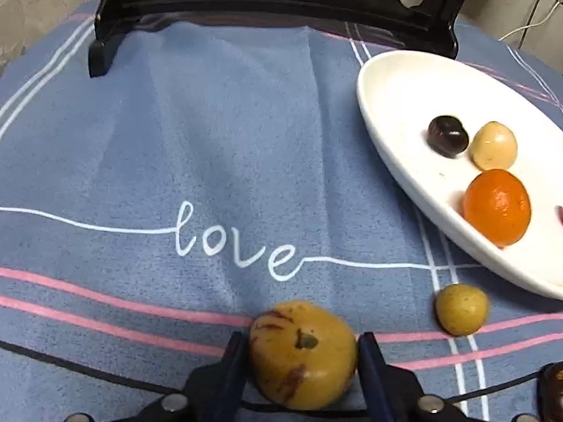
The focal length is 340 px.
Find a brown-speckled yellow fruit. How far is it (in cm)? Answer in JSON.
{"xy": [302, 350], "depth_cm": 10.9}
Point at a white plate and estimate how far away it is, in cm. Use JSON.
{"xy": [403, 89], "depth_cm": 23.8}
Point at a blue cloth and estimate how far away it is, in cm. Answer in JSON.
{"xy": [115, 222], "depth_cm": 14.6}
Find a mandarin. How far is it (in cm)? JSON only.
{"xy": [496, 205], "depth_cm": 15.6}
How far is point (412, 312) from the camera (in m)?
0.157
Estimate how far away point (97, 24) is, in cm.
19.5
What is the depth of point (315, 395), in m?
0.108
